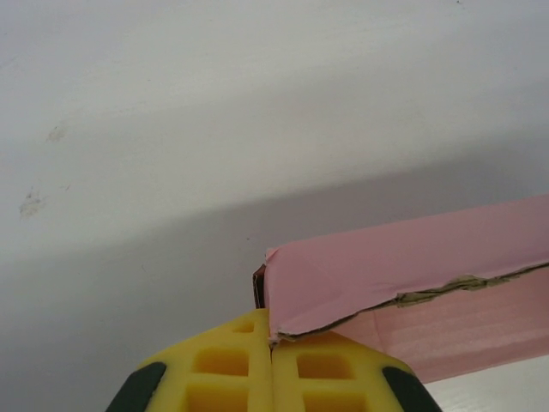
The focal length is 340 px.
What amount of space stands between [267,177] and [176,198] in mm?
60

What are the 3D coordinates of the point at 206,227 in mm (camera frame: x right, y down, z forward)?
(-41, 14, 209)

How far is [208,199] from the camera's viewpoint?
0.709 ft

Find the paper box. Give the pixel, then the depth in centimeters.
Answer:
(386, 275), 8.4 centimeters

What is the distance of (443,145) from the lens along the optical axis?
0.775 ft

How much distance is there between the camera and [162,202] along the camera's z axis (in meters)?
0.214

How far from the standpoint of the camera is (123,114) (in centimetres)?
23.8

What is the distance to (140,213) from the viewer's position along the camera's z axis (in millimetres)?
211

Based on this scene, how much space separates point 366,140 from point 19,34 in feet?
0.925

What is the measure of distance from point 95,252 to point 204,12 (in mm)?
210

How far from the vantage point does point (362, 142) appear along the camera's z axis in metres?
0.235

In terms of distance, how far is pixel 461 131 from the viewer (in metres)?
0.241

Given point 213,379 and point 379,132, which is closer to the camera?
point 213,379

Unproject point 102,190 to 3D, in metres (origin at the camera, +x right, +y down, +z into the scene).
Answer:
(-0.109, -0.010, 0.216)

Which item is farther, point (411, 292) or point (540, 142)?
point (540, 142)

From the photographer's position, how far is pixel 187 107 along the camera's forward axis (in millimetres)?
242

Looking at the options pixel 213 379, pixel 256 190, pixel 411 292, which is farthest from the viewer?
pixel 256 190

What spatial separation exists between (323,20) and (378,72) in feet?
0.222
